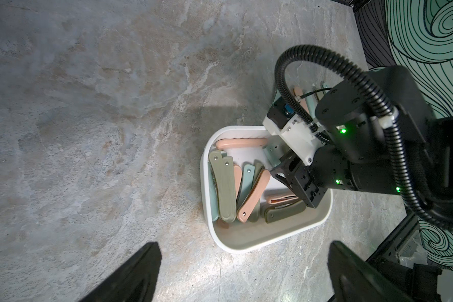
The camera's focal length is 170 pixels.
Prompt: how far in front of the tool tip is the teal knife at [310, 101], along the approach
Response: 36.4 centimetres.

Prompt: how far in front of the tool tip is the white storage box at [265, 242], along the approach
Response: 10.4 centimetres.

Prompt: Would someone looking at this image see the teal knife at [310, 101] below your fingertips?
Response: No.

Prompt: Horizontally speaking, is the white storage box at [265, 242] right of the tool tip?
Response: yes

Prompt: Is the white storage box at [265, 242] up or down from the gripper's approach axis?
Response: In gripper coordinates, the vertical direction toward the white storage box at [265, 242] is down.

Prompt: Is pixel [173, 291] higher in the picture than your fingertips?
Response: No.

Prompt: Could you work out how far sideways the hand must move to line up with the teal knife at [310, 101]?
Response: Roughly 16.8 centimetres right for the teal knife at [310, 101].

